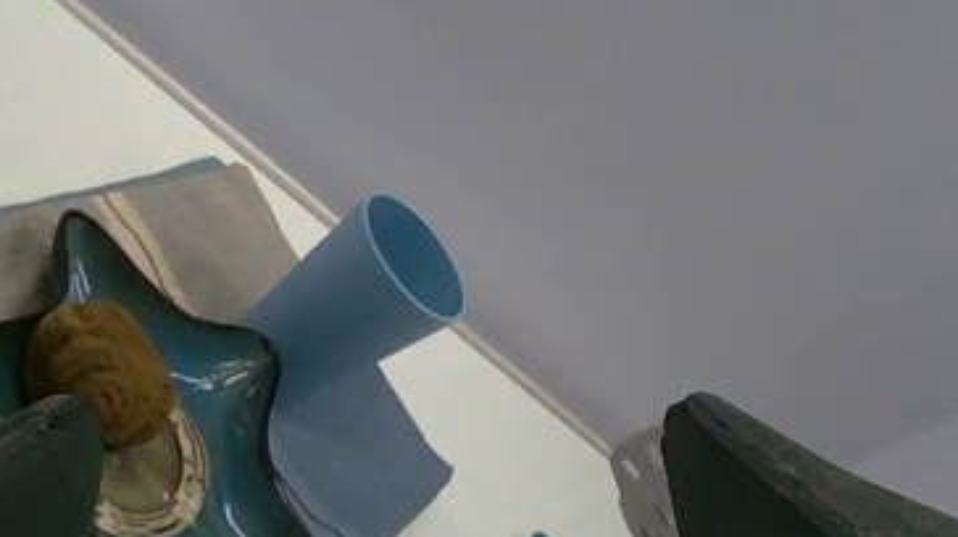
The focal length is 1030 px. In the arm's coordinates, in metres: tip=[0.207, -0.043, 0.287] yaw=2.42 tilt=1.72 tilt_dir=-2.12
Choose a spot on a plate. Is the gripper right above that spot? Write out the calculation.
Plate: pixel (219, 504)
Where the gripper would land: below the image
Error right in the image: about 0.154 m
Error up in the image: about 0.242 m
Image right, in the arm's axes = (cos(yaw), sin(yaw)) = (cos(2.42), sin(2.42)) = (-0.751, 0.661)
Image up, in the arm's axes = (-sin(yaw), cos(yaw)) = (-0.661, -0.751)
Move = error right * image right + error up * image up = 0.154 * (-0.751, 0.661) + 0.242 * (-0.661, -0.751) = (-0.276, -0.080) m
Target = tip + move = (0.207, -0.043) + (-0.276, -0.080) = (-0.069, -0.123) m
Length of the move = sqrt((-0.276)^2 + (-0.080)^2) = 0.287 m
Lined up (within 0.02 m)? 0.287 >= 0.02, so no
